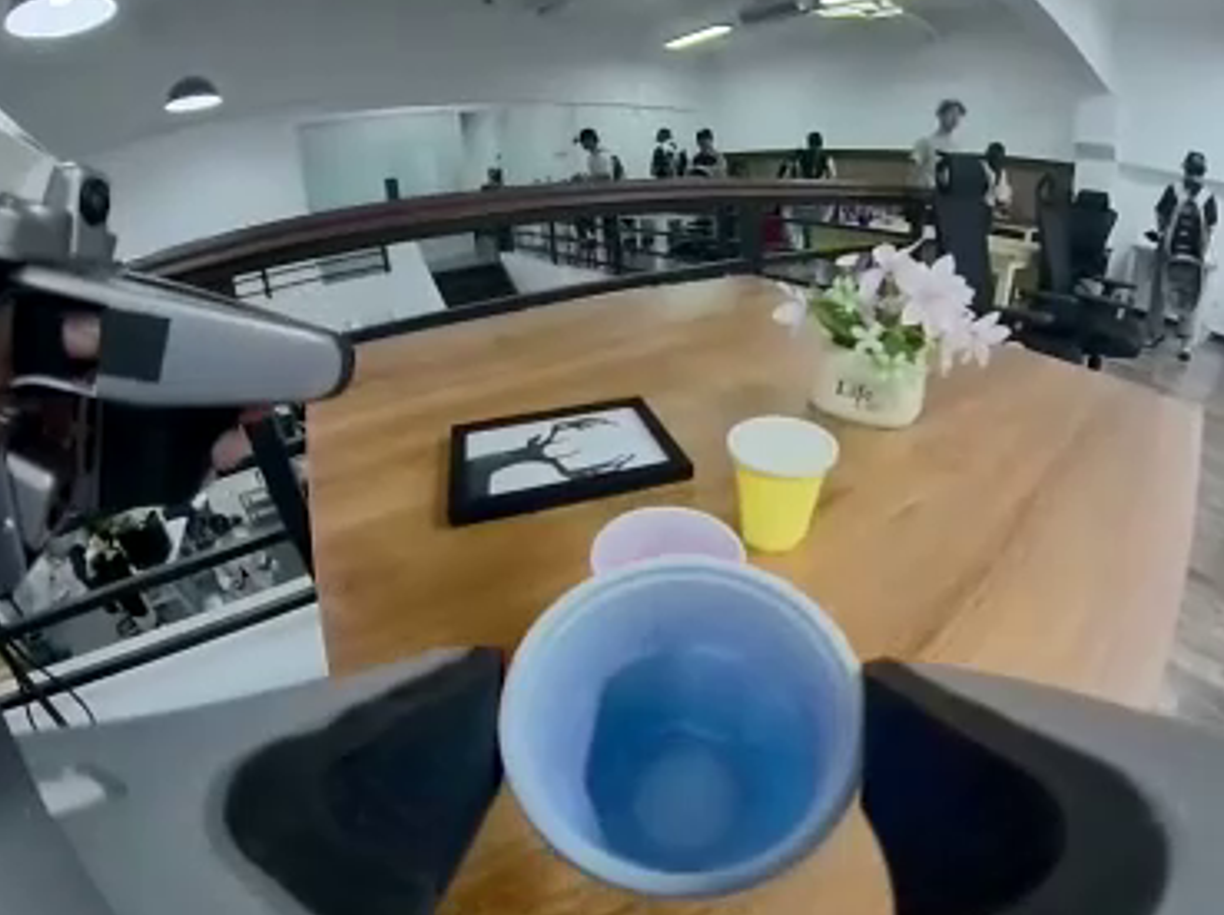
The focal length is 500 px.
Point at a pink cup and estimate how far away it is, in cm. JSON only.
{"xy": [668, 542], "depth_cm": 26.5}
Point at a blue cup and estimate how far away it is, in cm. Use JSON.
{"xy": [681, 734], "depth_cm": 10.5}
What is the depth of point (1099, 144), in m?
3.606
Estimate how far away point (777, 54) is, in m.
5.658
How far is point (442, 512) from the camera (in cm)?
38.3
